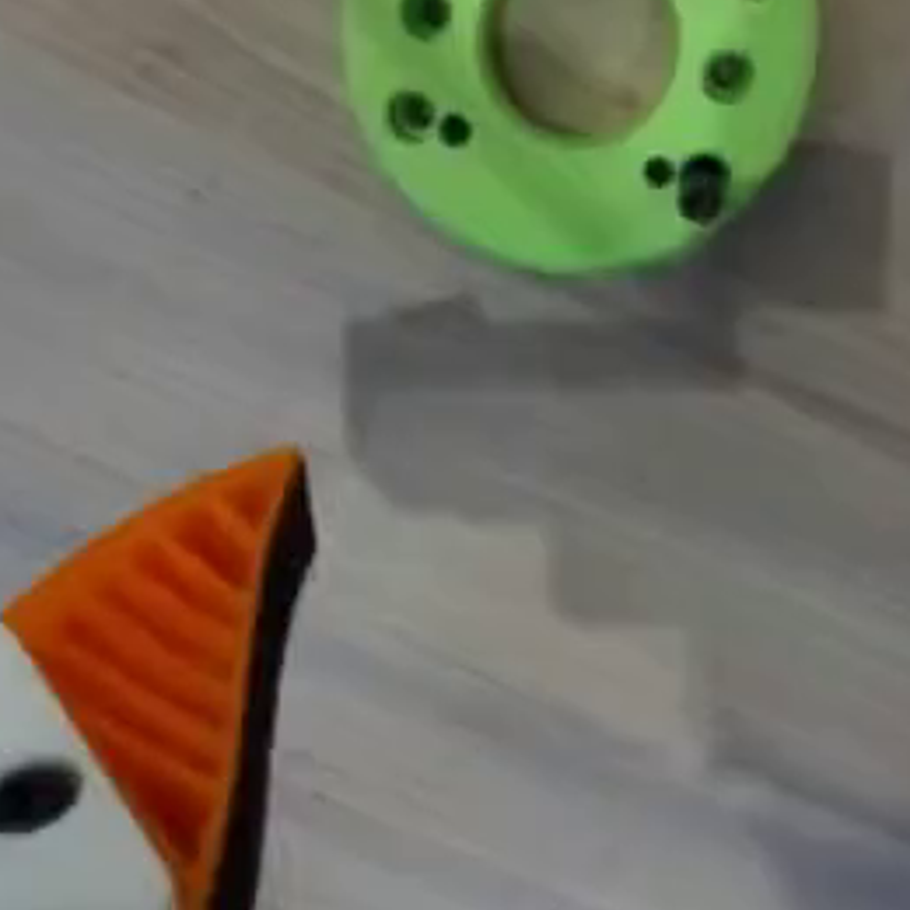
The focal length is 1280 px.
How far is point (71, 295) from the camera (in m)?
0.28
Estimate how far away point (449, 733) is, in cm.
31.7
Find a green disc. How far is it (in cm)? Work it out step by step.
Location: (579, 204)
Endpoints: (348, 64), (813, 64)
Apparent size = 813 - 348 = 465 px
Real size ≈ 8.9 cm
Distance from the camera = focal length × real size / apparent size = 1280 × 8.9 / 465 = 24.5 cm
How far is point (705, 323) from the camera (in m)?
0.28
